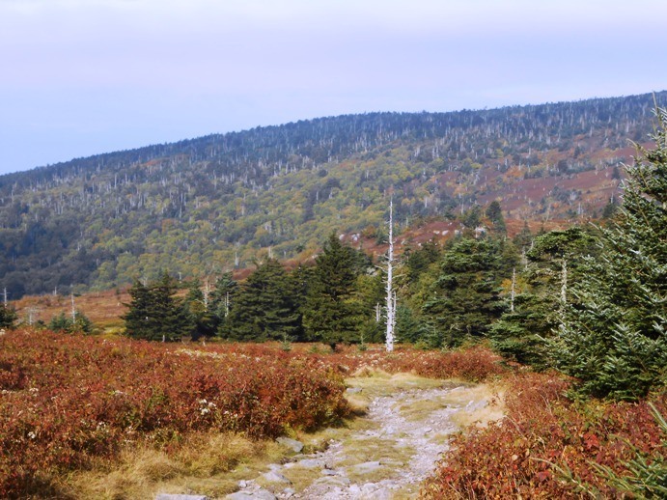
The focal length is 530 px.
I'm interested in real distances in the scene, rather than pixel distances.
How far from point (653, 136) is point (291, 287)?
51852 millimetres

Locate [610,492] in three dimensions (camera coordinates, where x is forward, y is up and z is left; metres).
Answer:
(4.48, -2.05, -2.34)

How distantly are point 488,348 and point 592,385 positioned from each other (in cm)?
1639

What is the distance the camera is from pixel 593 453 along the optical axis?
5789mm

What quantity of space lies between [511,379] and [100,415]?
10049 mm

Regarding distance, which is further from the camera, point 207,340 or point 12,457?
point 207,340

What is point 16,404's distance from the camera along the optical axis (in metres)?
8.22

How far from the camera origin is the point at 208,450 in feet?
28.7

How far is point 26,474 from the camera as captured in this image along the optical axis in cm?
635

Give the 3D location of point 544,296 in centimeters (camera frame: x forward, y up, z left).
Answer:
(1522, -134, -607)

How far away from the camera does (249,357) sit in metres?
20.3

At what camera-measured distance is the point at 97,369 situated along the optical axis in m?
13.1

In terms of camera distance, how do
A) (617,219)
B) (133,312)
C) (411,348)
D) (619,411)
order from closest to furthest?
(619,411) < (617,219) < (411,348) < (133,312)

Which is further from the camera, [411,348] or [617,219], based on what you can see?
[411,348]

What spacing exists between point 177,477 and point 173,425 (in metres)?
1.32

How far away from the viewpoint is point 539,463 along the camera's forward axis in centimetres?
578

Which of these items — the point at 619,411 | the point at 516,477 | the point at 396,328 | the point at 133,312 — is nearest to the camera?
the point at 516,477

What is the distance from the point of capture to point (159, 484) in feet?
24.6

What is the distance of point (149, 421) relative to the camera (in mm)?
8875

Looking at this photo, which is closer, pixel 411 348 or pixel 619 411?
pixel 619 411

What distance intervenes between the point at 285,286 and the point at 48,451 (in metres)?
52.0

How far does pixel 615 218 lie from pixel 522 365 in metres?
8.37

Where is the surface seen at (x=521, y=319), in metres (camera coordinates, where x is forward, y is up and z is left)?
(15.44, -2.04, -5.48)
